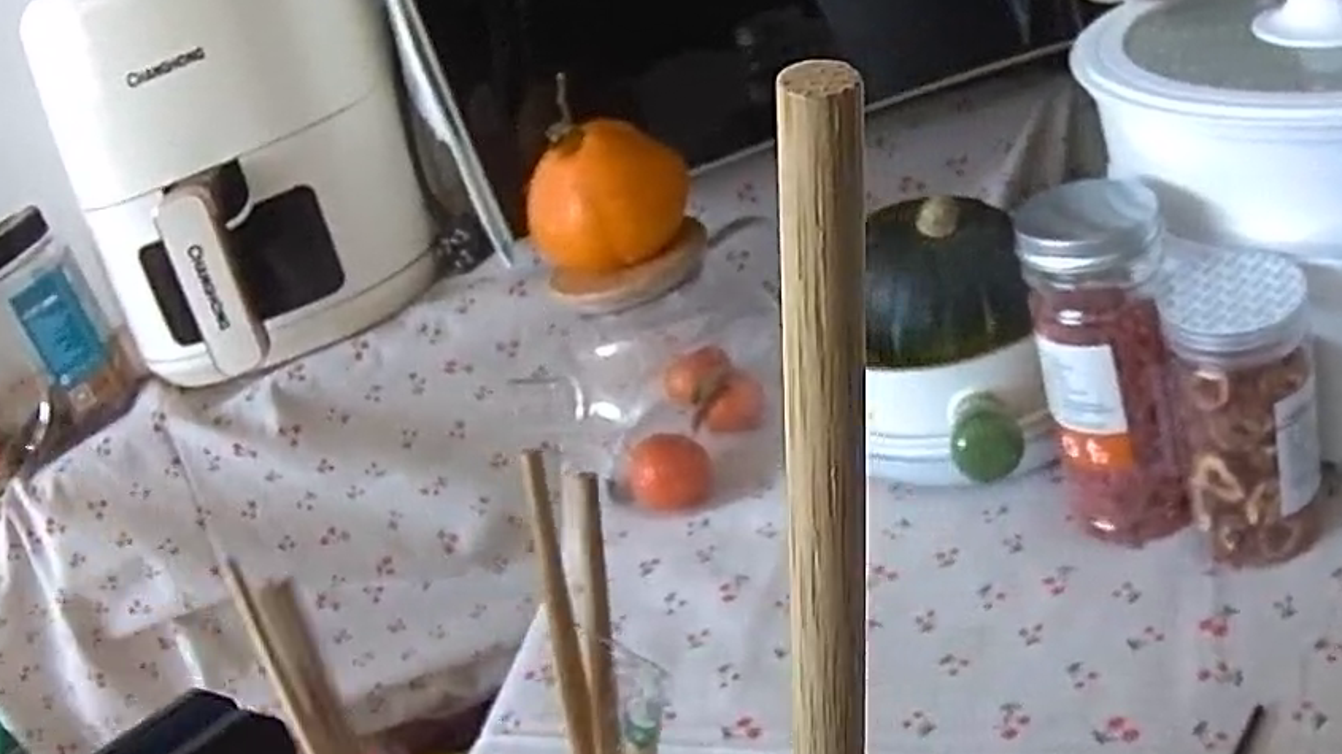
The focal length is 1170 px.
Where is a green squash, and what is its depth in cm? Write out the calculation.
Pixel: (947, 291)
Endpoints: (926, 197), (951, 362)
Size in the image = √((951 − 926)² + (362 − 197)²) = 167 px
Real size ≈ 8.2 cm
Distance from the camera = focal length × real size ÷ size in the image = 1170 × 8.2 ÷ 167 = 57.4 cm
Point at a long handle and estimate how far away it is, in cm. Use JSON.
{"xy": [813, 97], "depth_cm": 8.6}
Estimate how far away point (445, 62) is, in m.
0.596
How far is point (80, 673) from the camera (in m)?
0.715
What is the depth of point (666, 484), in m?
0.603
